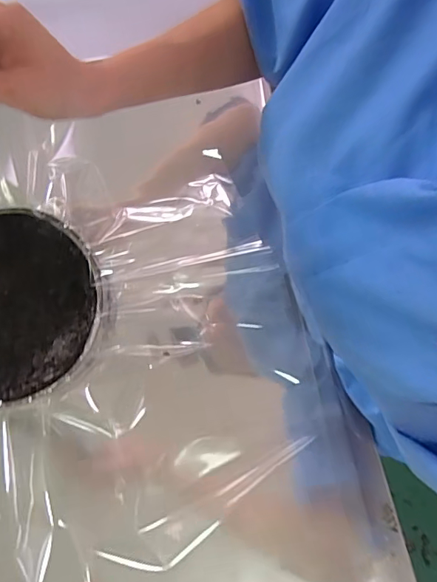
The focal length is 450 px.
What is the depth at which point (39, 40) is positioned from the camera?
0.890 ft

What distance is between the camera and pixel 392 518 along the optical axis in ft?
1.63

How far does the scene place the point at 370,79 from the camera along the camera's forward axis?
264mm

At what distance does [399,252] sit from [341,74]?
0.12m

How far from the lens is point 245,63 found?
41.3 cm

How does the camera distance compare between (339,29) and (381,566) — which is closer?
(339,29)

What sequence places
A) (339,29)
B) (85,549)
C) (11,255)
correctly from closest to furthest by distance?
(339,29) → (85,549) → (11,255)

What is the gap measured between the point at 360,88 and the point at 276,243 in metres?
0.31

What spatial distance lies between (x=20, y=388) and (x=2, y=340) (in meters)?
0.06

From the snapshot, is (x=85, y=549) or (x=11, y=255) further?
(x=11, y=255)

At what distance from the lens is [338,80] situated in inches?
11.27

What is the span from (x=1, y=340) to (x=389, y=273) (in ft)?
1.23

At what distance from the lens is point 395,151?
0.25 m

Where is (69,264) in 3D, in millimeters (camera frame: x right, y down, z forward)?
(-164, -32, 478)

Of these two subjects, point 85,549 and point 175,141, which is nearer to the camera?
point 85,549

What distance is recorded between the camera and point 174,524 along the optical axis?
45.9 cm

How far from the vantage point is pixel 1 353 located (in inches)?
18.00

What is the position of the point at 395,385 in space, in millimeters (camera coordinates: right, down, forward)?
(103, 51, 308)

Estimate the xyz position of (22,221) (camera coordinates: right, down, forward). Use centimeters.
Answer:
(-21.3, -7.7, 45.9)

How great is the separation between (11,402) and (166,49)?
341 millimetres

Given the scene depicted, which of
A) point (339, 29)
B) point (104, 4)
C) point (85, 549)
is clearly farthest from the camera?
point (104, 4)

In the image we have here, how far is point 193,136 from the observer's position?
24.70 inches
